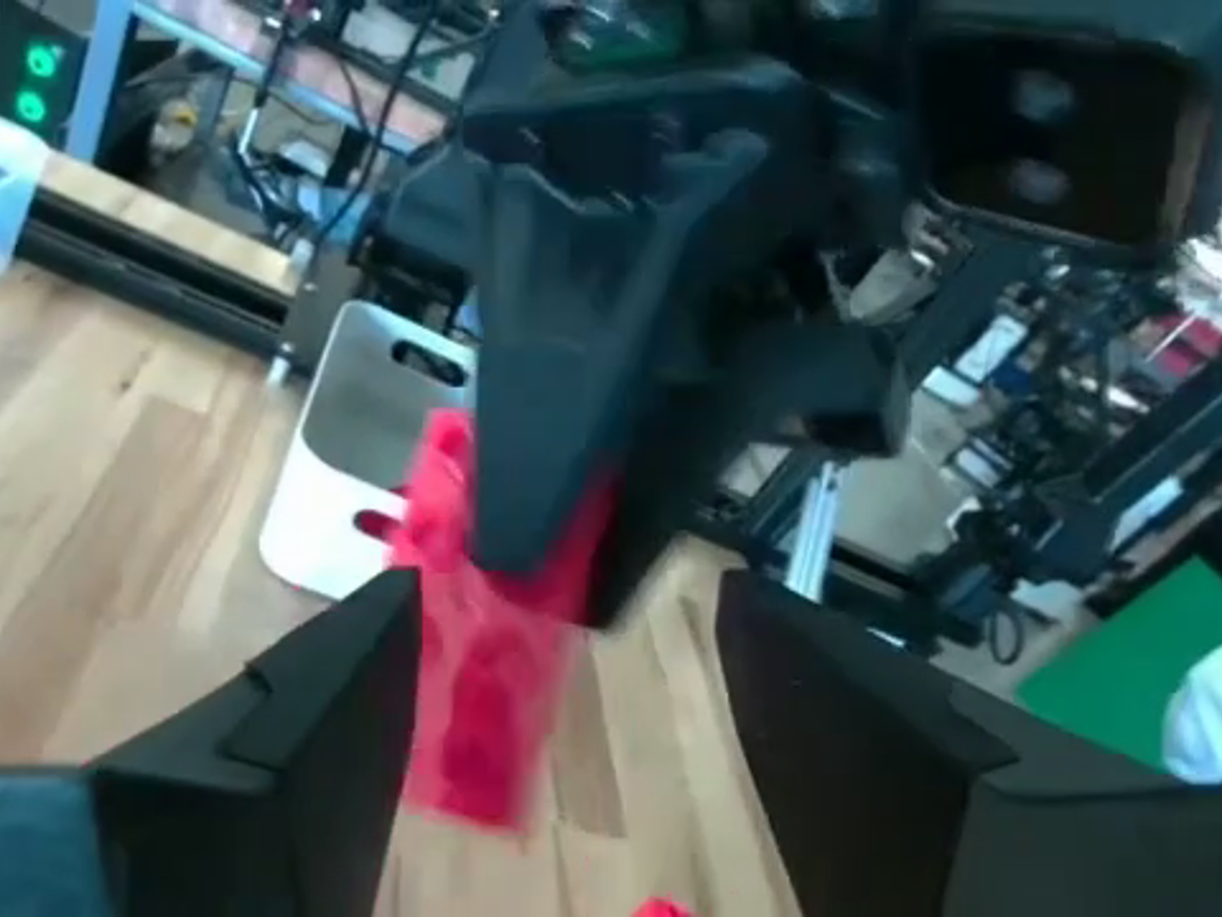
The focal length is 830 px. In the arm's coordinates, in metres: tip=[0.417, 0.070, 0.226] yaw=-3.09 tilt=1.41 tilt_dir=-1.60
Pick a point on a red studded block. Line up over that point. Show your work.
Red studded block: pixel (500, 635)
Spot straight below the gripper: (450, 801)
Offset right in the image ≈ -0.001 m
Offset up in the image ≈ 0.019 m
Image right, in the arm's axes = (cos(yaw), sin(yaw)) = (cos(-3.09), sin(-3.09)) = (-0.999, -0.052)
Image up, in the arm's axes = (-sin(yaw), cos(yaw)) = (0.052, -0.999)
Move = offset right · image right + offset up · image up = -0.001 · (-0.999, -0.052) + 0.019 · (0.052, -0.999) = (0.002, -0.019) m
Target = tip + move = (0.417, 0.070) + (0.002, -0.019) = (0.419, 0.051) m
Distance to move = √(0.002² + (-0.019)²) = 0.019 m
Lined up before moving (within 0.02 m)? 0.019 < 0.02, so yes
